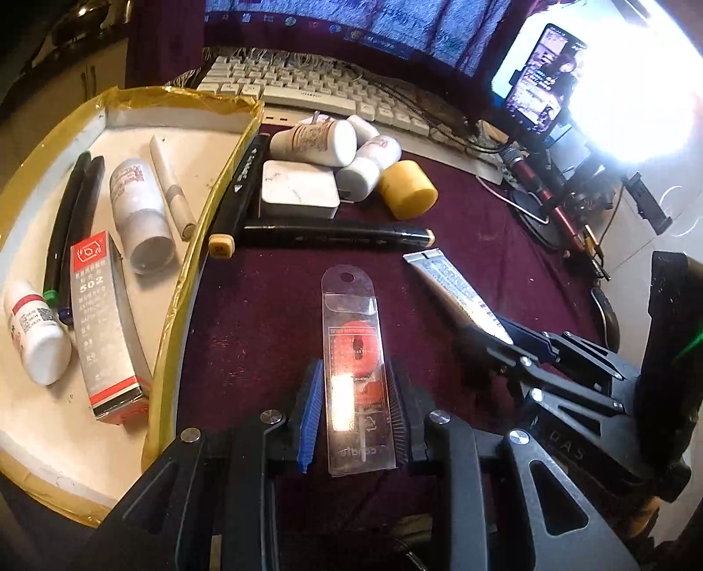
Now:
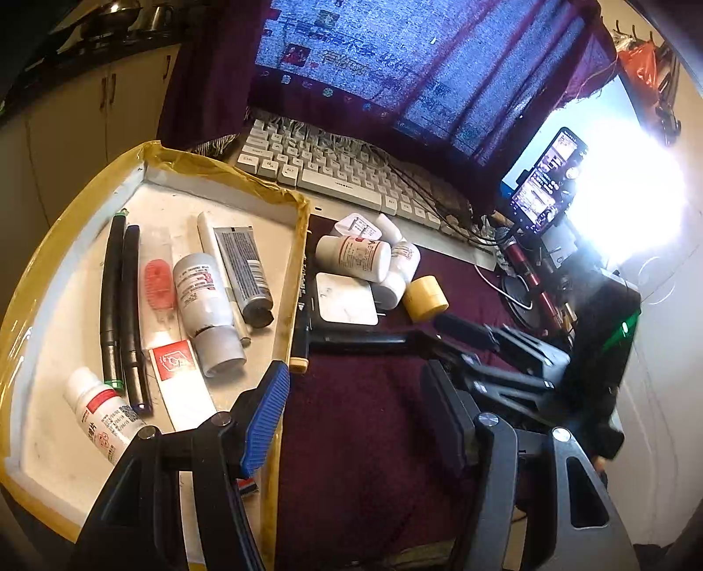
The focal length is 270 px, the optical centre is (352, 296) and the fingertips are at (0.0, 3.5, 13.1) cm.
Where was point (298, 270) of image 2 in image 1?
[239, 158]
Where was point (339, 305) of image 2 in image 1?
[287, 187]
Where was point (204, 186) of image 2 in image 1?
[159, 115]
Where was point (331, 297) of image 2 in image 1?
[278, 180]
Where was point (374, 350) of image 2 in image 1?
[336, 242]
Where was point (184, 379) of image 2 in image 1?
[94, 267]
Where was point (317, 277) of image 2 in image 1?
[264, 165]
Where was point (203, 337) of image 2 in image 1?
[126, 226]
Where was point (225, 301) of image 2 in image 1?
[155, 190]
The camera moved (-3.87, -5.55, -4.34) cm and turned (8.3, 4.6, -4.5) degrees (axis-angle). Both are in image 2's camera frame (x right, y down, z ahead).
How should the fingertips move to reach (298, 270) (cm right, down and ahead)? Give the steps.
Match in image 1: (239, 158)
Lens distortion: too large to triangulate
Estimated depth ≈ 19.2 cm
Right of the camera ≈ -4.0 cm
Down from the camera ≈ -1.9 cm
Offset = (right, down, depth) - fingertips = (-4.0, -1.9, 19.2) - (0.0, 3.5, 13.1) = (-4.0, -5.4, 6.1) cm
Between the fingers? no
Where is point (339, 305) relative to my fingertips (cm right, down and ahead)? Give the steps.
Match in image 1: (287, 187)
Lens distortion: too large to triangulate
Estimated depth ≈ 20.3 cm
Right of the camera = (x - centre x) × depth / focal length = (339 - 352) × 20.3 / 270 = -1.0 cm
Down from the camera = (y - centre y) × depth / focal length = (305 - 296) × 20.3 / 270 = 0.7 cm
Offset = (right, down, depth) - fingertips = (-1.0, 0.7, 20.3) - (0.0, 3.5, 13.1) = (-1.0, -2.8, 7.2) cm
Between the fingers? no
